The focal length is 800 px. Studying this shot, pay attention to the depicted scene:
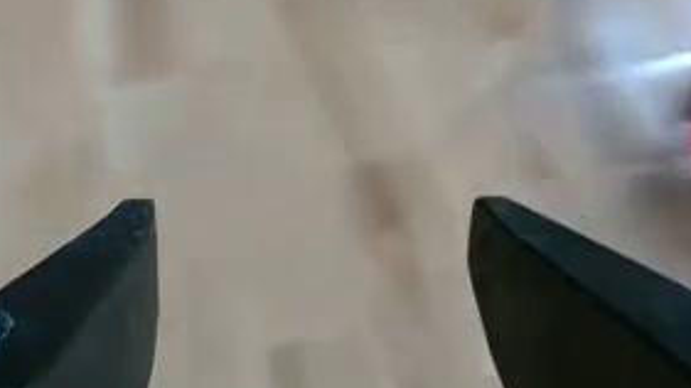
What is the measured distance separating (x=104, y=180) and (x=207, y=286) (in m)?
0.061

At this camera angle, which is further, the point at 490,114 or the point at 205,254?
the point at 490,114

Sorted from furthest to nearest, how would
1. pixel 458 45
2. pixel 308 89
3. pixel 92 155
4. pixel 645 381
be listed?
pixel 458 45
pixel 308 89
pixel 92 155
pixel 645 381

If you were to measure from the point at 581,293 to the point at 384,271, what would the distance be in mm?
225

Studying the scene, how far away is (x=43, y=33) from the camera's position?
0.344 m

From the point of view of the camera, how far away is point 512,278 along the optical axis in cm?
9.8

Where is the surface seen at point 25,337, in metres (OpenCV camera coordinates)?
(-0.027, 0.012, 0.066)

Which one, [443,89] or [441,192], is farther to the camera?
[443,89]

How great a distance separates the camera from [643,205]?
334mm

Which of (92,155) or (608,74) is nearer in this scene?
(92,155)

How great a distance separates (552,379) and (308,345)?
0.667 feet

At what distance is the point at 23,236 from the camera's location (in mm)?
295

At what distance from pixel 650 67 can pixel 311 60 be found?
0.153 meters

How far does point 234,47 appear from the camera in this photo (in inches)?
13.85

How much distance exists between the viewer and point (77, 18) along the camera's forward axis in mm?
350

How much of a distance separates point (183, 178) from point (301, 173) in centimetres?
4.7

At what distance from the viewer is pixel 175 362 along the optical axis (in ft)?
0.916

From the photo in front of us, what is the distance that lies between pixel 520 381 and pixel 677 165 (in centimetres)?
26.0

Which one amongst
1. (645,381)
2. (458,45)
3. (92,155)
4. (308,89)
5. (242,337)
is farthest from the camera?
(458,45)

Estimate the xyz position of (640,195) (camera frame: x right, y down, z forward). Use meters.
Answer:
(0.117, -0.001, 0.336)

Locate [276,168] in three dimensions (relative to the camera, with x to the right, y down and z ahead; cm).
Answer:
(-2.8, -1.1, 32.3)

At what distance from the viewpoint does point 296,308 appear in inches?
11.59

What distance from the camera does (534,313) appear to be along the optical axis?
3.66 inches
